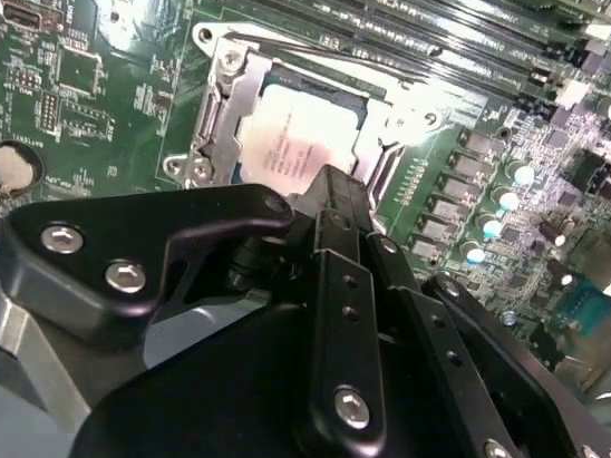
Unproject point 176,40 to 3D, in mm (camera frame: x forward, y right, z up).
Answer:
(169, -50, 73)

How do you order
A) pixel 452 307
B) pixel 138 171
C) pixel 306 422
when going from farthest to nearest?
pixel 138 171 > pixel 452 307 > pixel 306 422

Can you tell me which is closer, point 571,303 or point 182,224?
point 182,224

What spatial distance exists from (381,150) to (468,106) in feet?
0.13

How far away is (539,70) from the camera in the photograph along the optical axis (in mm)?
166

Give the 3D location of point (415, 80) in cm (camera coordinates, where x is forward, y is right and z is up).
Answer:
(17.3, 4.3, 5.9)

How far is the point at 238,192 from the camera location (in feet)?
0.36

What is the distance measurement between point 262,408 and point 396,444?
0.02 metres

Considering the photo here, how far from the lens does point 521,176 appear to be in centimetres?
18.3

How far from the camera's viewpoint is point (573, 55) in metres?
0.15

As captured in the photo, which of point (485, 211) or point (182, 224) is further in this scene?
point (485, 211)

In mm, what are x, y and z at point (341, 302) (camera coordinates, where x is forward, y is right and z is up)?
(87, 7, -14)

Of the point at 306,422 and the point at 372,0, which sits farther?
the point at 372,0

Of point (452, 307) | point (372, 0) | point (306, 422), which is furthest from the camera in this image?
point (372, 0)

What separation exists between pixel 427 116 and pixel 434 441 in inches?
5.39

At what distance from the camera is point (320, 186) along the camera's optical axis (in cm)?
15.2

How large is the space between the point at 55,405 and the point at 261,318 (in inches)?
1.42

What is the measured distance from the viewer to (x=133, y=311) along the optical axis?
6.8 cm

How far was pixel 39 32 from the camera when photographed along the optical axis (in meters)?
0.17

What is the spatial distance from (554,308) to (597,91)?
10.8 cm

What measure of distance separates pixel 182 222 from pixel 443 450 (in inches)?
2.47

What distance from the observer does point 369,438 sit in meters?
0.06

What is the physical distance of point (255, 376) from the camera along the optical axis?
0.07 m
